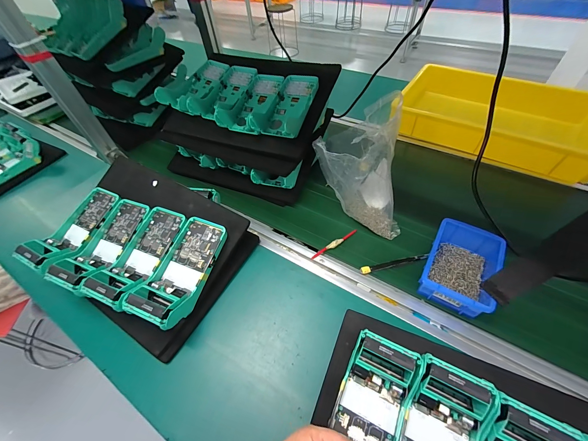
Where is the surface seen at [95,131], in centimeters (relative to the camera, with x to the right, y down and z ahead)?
(-49.5, -22.1, 64.5)

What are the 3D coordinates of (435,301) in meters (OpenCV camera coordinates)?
(0.230, 0.131, 0.420)

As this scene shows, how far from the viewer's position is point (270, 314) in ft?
1.384

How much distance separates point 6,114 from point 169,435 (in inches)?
50.87

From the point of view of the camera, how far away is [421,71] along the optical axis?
2.551 ft

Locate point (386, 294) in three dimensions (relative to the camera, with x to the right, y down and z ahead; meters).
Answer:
(0.156, 0.125, 0.439)

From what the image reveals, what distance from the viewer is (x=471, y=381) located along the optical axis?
0.942 ft

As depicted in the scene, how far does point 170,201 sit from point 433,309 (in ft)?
1.629

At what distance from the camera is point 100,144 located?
0.650 m

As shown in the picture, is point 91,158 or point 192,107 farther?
point 91,158

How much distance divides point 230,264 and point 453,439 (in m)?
0.377

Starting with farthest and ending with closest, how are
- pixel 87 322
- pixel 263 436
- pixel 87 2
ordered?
pixel 87 2
pixel 87 322
pixel 263 436

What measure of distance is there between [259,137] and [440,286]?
16.12 inches

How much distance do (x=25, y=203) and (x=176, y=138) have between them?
0.407 meters

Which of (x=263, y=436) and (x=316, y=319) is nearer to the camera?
(x=263, y=436)

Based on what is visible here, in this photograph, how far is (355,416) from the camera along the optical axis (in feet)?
1.043

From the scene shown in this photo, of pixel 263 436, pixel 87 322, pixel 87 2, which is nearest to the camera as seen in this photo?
pixel 263 436

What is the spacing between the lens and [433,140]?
64.7 centimetres

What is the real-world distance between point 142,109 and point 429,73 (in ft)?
2.761

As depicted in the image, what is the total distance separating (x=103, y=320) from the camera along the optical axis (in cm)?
40.7

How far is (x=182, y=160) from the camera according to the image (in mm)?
656

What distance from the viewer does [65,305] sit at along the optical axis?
412 millimetres

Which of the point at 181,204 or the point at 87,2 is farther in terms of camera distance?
the point at 87,2
